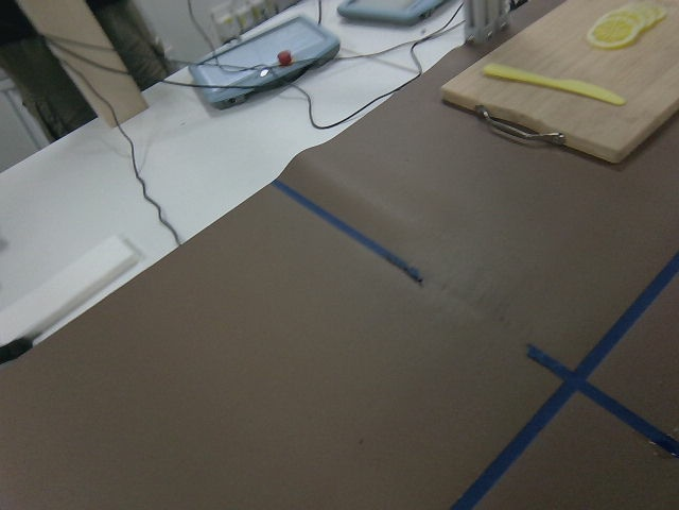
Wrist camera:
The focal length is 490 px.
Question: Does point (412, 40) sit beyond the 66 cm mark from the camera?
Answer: Yes.

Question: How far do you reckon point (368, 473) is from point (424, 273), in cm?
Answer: Best guess: 19.5 cm.

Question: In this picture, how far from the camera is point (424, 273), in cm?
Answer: About 47.7 cm.

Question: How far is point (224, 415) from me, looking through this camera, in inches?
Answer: Approximately 16.4 in.

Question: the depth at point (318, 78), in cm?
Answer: Roughly 108.1 cm.

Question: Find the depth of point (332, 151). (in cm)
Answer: Somewhere near 66.5 cm.

